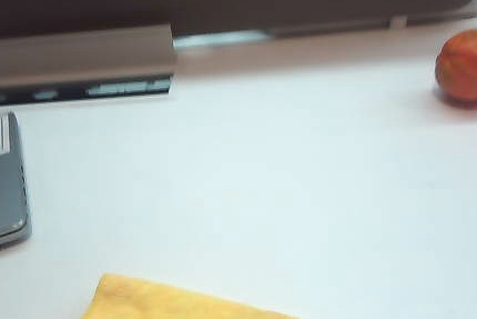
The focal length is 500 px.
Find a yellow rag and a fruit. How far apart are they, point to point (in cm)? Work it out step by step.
Yellow rag: pixel (136, 318), depth: about 35.1 cm
Fruit: pixel (474, 62), depth: about 50.6 cm
Gap across the image: about 37.5 cm
Depth gap = 50.6 - 35.1 = 15.5 cm
Straight-line distance = sqrt(gap across the image^2 + depth gap^2) = sqrt(37.5^2 + 15.5^2) = 40.6 cm
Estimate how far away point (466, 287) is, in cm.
36.5
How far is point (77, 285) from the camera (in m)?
0.41
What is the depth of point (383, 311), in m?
0.36
